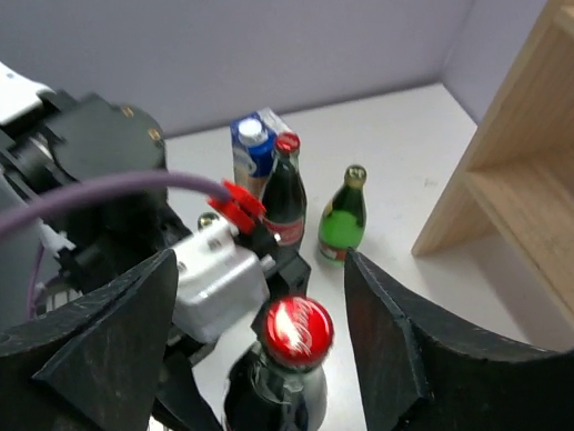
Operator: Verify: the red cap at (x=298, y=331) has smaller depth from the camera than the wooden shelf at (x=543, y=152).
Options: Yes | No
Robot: Yes
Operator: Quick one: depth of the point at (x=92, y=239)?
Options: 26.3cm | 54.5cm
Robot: 26.3cm
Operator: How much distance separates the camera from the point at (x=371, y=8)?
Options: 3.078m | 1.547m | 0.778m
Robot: 0.778m
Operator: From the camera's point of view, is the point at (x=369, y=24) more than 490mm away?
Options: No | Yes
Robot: Yes
